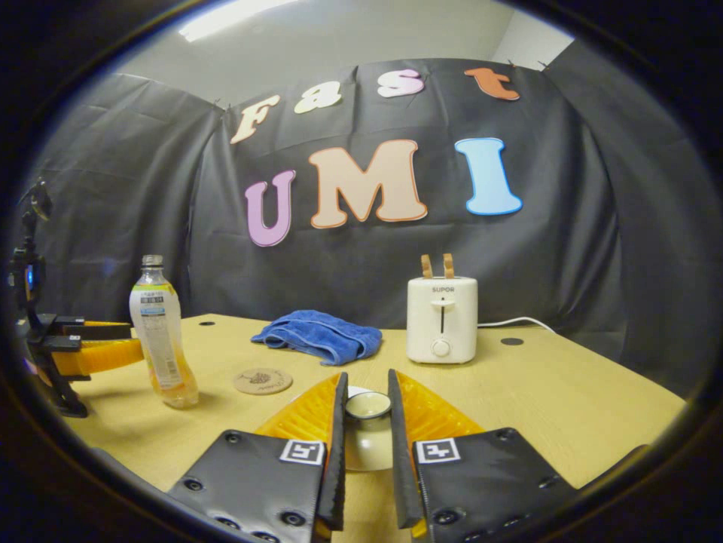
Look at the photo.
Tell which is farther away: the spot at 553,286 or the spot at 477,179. Out of the spot at 553,286 and the spot at 477,179, the one further from the camera is the spot at 477,179.
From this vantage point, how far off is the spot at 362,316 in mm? Relative to the camera, the spot at 362,316 sits at a depth of 815 millimetres.
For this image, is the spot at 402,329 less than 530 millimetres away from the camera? No.
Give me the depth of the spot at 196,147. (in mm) The spot at 196,147 is at a depth of 979 millimetres.
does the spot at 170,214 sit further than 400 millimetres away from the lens Yes.
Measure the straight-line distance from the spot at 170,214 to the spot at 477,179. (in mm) The spot at 477,179 lies at a distance from the spot at 170,214 of about 1358 millimetres.
